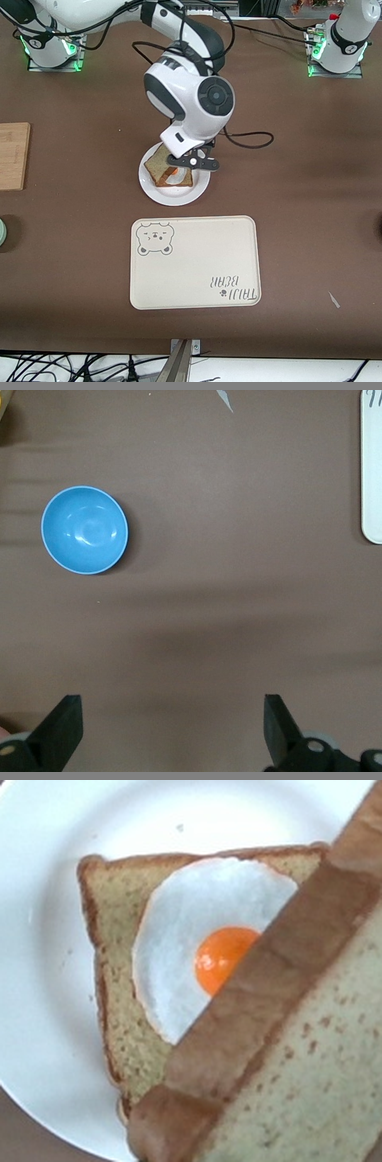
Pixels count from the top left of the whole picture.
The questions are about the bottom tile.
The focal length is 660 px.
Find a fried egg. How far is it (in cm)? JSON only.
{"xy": [214, 952], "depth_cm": 28.4}
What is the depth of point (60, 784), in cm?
26.5
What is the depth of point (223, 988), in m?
0.166
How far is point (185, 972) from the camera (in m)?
0.292
